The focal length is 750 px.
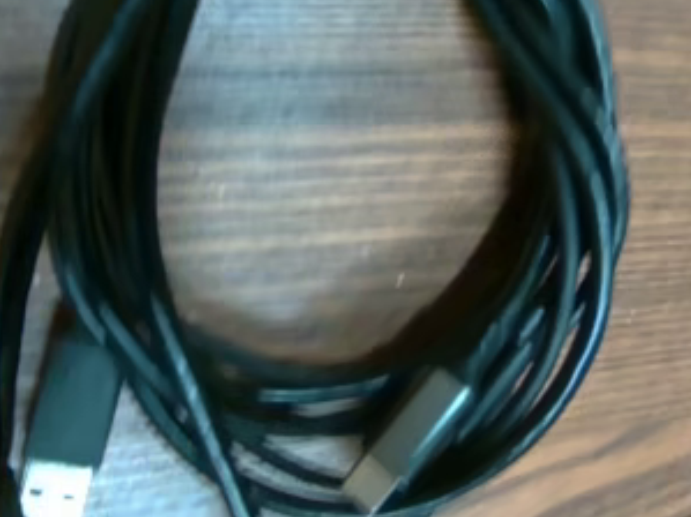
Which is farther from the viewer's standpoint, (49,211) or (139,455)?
(139,455)

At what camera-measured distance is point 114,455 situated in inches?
5.89

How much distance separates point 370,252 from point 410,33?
0.147 feet

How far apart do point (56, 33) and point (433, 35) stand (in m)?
0.070

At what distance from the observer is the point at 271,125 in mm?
144

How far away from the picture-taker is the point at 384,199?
15.4 cm

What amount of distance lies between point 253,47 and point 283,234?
0.036m

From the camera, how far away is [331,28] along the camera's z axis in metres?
0.143

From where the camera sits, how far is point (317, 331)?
156mm

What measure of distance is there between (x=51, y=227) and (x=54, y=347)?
0.079ft

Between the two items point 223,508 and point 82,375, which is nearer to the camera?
point 82,375

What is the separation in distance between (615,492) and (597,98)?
0.104m

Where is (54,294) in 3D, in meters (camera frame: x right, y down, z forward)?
(-0.053, 0.006, 0.139)

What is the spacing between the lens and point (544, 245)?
0.503 feet

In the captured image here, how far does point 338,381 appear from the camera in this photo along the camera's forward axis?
15.5 cm

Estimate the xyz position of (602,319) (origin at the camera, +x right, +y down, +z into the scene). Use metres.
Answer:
(0.053, 0.012, 0.152)

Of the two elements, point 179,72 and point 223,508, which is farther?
point 223,508

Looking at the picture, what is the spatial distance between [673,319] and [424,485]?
82 mm

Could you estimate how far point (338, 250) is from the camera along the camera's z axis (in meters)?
0.154

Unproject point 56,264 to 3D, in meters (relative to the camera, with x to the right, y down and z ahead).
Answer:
(-0.049, 0.001, 0.129)

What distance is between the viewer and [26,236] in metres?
0.133
